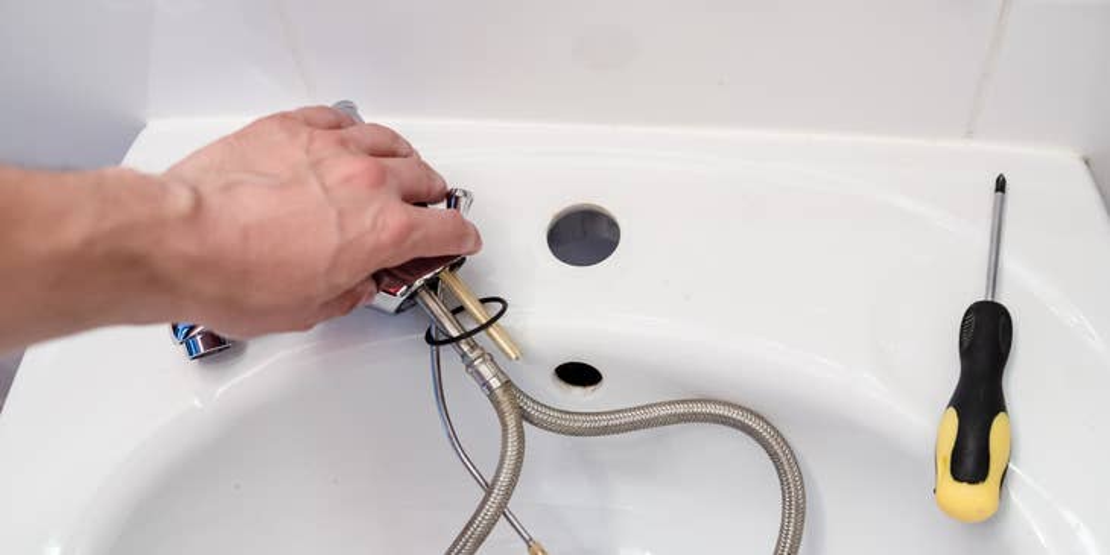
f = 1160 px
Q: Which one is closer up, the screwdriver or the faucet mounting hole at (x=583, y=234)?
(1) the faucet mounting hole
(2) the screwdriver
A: 2
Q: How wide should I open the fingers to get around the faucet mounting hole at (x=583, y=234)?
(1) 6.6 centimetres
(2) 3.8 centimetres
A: 2
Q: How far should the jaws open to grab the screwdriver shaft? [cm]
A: 0.5 centimetres.
